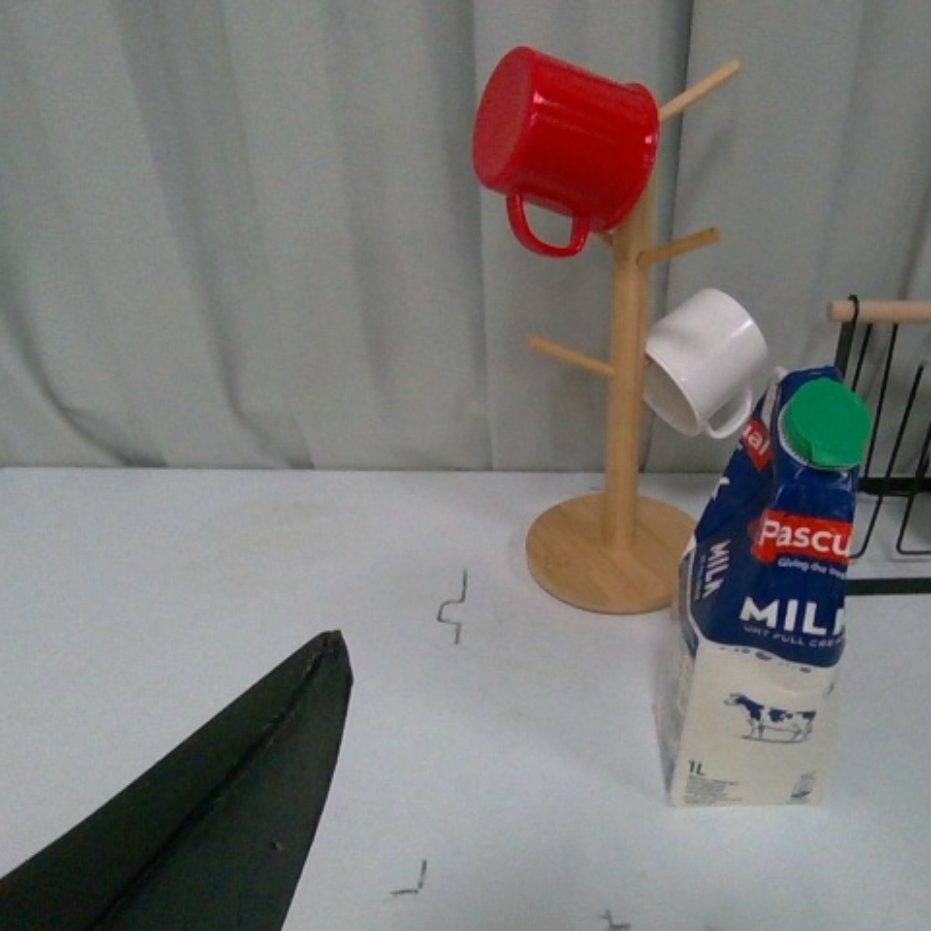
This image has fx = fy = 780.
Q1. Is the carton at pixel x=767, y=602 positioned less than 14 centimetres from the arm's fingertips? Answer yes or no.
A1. No.

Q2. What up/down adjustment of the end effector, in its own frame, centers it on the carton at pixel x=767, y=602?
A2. Down: 11.8 centimetres.

